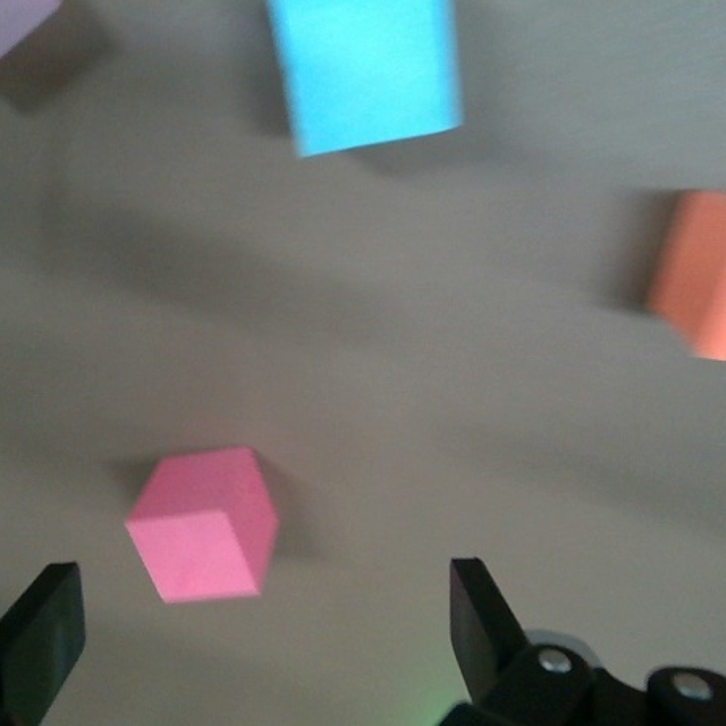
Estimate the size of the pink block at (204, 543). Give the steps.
True size ≈ 8.2 cm
Opposite edges: (193, 455), (212, 599)
Size in pixels = √((212 - 193)² + (599 - 455)²) = 145 px
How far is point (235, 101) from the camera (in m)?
0.296
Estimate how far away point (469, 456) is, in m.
0.360
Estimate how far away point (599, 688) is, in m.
0.100
